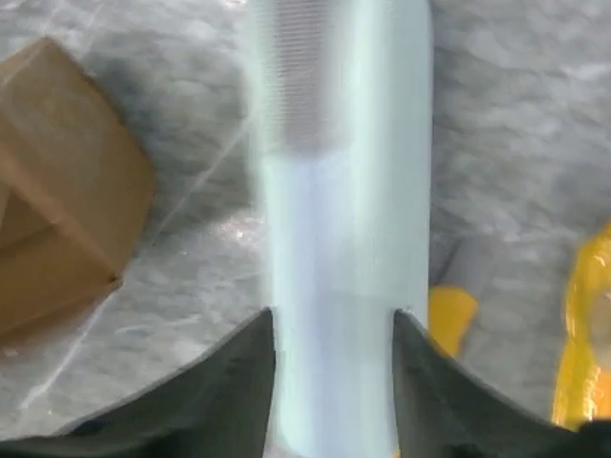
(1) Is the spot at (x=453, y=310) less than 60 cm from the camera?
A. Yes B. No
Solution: A
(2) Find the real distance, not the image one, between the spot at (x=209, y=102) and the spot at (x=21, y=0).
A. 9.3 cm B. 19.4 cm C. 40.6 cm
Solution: A
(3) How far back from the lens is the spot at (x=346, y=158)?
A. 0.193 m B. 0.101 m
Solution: A
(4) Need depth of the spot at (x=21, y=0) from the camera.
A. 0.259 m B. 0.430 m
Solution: A
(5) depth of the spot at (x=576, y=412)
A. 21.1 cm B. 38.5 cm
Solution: A
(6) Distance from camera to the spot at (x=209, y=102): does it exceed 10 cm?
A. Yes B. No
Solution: A
